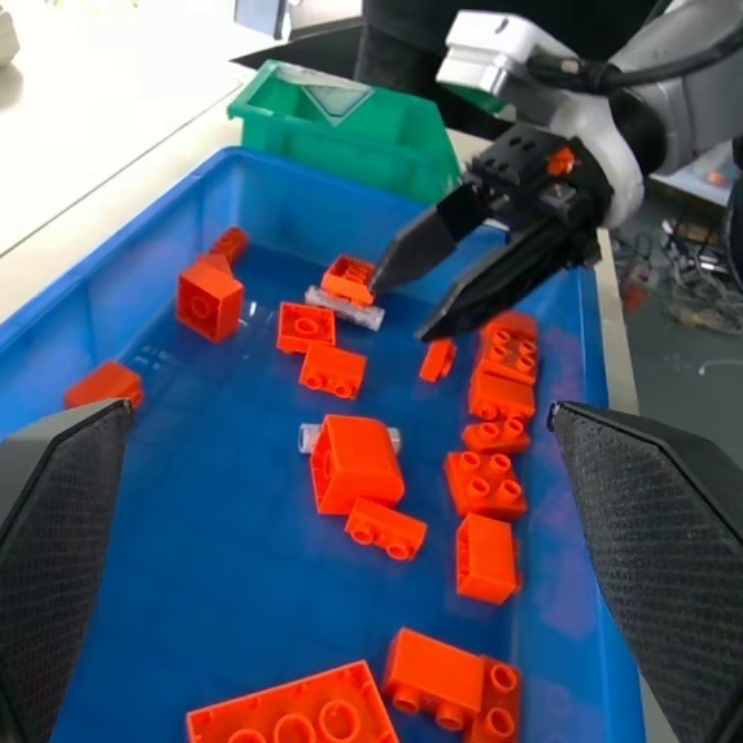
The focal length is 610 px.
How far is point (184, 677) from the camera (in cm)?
19.7
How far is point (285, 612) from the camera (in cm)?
21.9
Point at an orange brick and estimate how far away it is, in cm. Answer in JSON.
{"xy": [376, 525], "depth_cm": 23.8}
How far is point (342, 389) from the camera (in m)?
0.30
